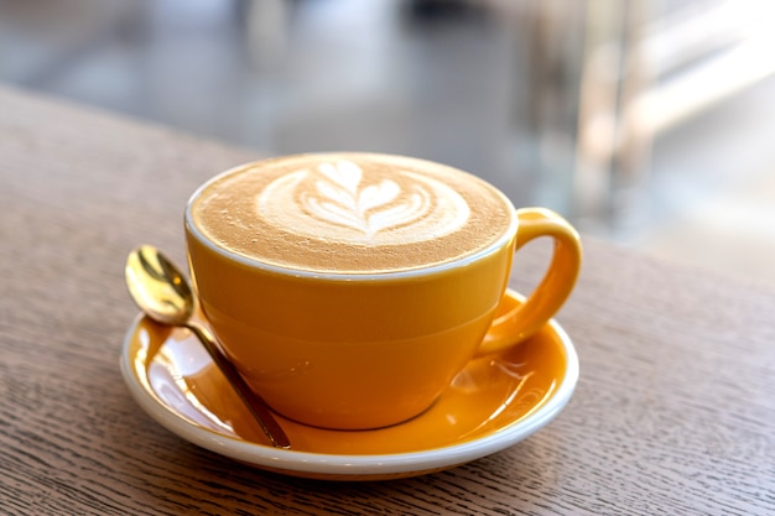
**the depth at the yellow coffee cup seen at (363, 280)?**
Approximately 42.9 centimeters

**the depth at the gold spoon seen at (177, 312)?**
Approximately 51.0 centimeters

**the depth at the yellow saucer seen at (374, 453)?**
Approximately 45.5 centimeters

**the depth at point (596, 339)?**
Approximately 53.5 centimeters

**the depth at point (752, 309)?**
Approximately 56.2 centimeters

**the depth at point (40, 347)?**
Approximately 51.8 centimeters

